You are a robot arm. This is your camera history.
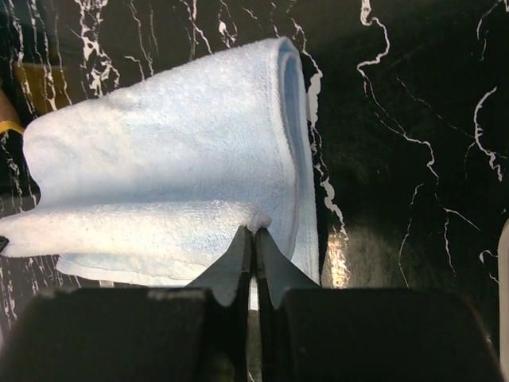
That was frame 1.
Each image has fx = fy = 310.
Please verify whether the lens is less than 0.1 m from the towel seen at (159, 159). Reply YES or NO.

NO

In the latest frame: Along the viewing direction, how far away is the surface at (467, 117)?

0.14 m

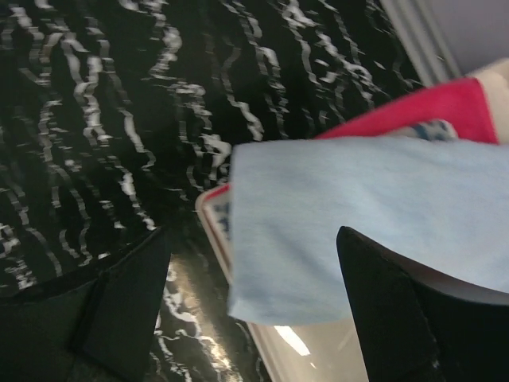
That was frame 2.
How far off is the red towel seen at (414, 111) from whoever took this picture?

0.31 m

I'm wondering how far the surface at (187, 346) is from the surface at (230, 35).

0.40 m

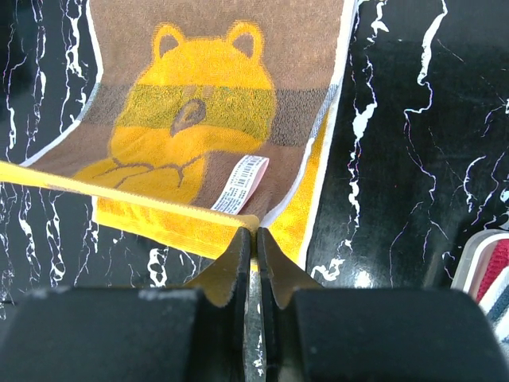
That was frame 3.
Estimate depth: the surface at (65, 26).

0.35 m

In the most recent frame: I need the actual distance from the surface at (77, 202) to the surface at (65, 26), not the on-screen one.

0.20 m

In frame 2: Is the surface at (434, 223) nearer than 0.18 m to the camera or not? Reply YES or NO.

NO

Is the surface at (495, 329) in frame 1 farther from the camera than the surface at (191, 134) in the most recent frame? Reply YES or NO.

NO

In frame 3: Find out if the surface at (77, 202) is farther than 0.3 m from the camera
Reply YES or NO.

YES

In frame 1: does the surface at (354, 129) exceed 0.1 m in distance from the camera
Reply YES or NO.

YES

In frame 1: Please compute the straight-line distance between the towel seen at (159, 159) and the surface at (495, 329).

0.23 m

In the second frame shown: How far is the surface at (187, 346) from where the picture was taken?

0.40 m

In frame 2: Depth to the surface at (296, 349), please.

0.36 m

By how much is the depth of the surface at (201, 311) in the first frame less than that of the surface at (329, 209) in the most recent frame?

0.22 m

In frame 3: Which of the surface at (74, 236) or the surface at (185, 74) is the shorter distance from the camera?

the surface at (185, 74)

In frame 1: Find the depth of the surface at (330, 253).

0.19 m

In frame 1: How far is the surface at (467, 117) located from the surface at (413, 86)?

0.03 m

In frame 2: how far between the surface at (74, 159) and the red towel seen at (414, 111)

0.41 m

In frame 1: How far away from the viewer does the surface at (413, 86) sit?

0.15 m

